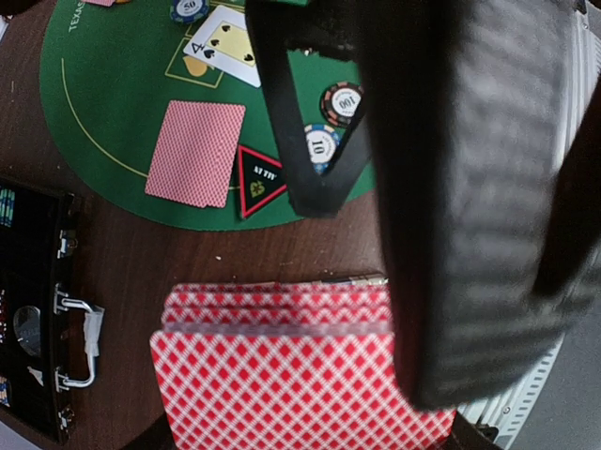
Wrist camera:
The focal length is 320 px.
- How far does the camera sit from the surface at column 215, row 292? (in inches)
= 2.4
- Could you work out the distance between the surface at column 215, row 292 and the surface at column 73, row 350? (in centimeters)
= 33.4
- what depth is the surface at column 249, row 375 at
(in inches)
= 2.1
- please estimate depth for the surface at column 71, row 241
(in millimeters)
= 239
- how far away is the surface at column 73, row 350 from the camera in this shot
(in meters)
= 0.264
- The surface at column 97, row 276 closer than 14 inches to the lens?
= Yes
